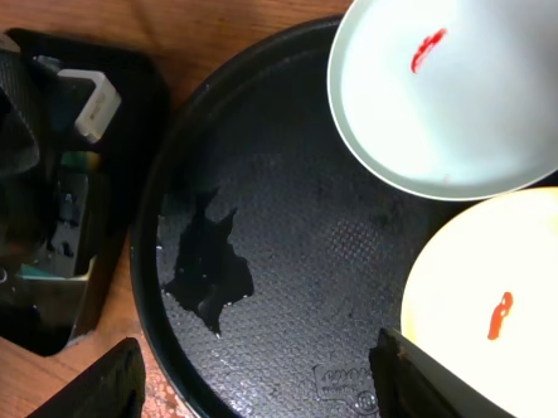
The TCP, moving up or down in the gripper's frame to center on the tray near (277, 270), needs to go 10 centimeters down.
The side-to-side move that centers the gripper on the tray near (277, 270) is 2 centimeters to the right.
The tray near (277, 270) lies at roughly 33 centimeters from the camera.
